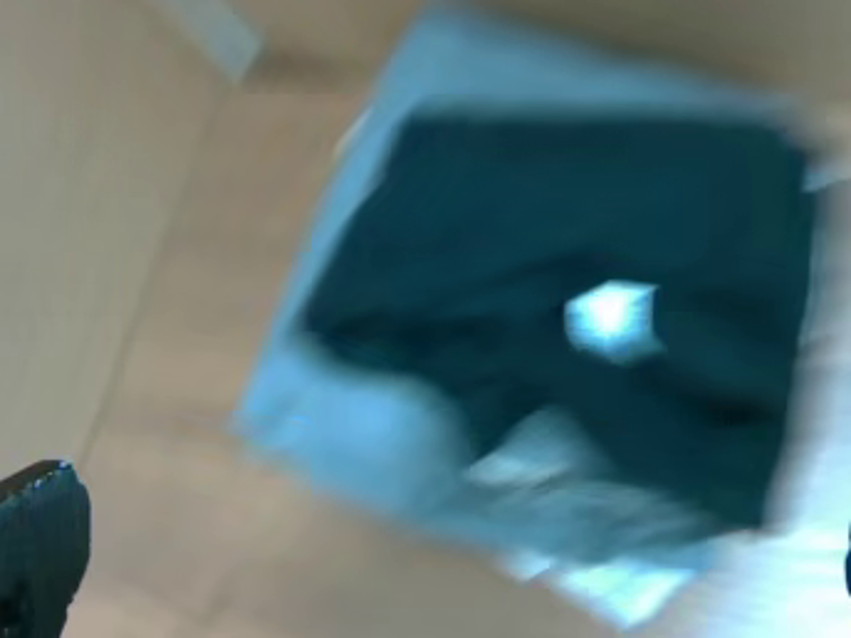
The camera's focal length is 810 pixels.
the dark fabric at (x=523, y=211) approach depth from the fingertips: 29.1 centimeters.
lateral move to align with the dark fabric at (x=523, y=211): Right: 2.4 centimeters.
